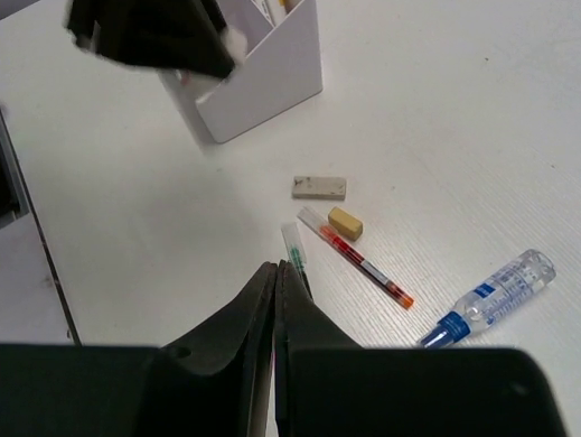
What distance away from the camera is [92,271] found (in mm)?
455

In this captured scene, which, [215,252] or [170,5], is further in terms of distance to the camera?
[215,252]

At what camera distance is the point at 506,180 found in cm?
43.1

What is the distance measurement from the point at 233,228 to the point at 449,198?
219 mm

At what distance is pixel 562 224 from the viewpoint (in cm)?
40.3

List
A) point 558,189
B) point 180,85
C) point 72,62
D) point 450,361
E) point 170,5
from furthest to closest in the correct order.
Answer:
point 72,62 > point 180,85 > point 558,189 > point 170,5 > point 450,361

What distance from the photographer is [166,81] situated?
1.843 ft

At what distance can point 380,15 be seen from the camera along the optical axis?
55.8 cm

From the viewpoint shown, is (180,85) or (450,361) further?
(180,85)

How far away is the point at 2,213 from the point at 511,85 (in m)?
0.59

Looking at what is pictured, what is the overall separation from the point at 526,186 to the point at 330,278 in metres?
0.21

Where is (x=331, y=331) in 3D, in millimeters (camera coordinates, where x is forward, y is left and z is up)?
(89, -8, -23)

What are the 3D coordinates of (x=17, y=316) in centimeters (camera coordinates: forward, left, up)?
(44.2, 27.7, -9.9)

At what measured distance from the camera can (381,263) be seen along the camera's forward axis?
0.41 meters

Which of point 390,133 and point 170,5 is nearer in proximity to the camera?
point 170,5

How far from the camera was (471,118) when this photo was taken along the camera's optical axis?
0.47 m

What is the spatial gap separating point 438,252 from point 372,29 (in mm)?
304

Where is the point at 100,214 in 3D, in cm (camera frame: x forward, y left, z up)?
(48.6, 21.0, 0.4)

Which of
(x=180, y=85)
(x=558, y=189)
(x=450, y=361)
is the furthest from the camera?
(x=180, y=85)

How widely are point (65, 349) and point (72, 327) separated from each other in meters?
0.45

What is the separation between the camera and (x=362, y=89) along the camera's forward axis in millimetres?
509

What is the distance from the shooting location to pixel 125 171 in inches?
19.96

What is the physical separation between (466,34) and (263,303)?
0.53 meters
